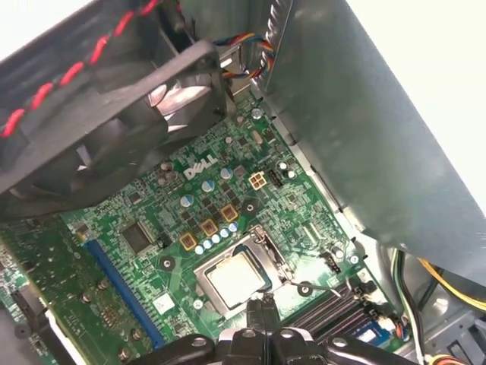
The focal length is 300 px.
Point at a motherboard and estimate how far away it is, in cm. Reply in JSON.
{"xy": [228, 223], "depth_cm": 22.7}
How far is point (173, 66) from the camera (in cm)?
8.3
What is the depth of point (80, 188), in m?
0.152
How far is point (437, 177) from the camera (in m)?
0.098
